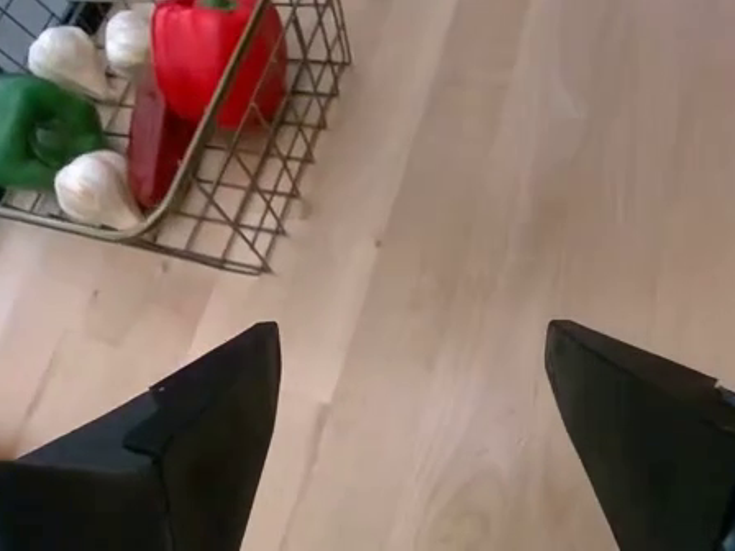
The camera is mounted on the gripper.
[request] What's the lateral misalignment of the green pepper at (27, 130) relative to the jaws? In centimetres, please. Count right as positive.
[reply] -21.7
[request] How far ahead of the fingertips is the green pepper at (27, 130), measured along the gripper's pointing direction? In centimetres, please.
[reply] 23.4
